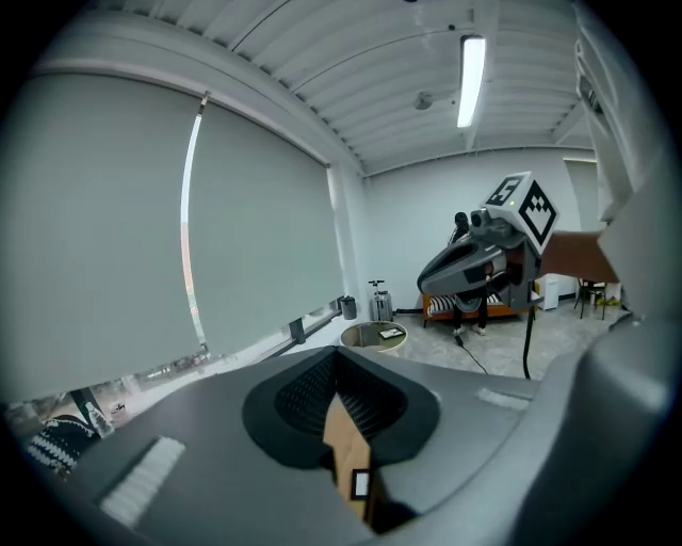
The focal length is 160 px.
> Report the depth value at the spot at (441, 352).
156.8 cm
> Report the depth value at the spot at (344, 124).
171.6 cm
> Report the depth value at the spot at (230, 343).
87.4 cm
> Report the depth value at the spot at (266, 323).
114.5 cm
> Report the depth value at the spot at (335, 259).
213.4 cm
> Report the depth value at the spot at (226, 288).
91.3 cm
> How far off is the spot at (225, 332) from whoever took this picture?
86.1 cm
> How far is the spot at (344, 124) from the spot at (226, 288)?
238.6 cm
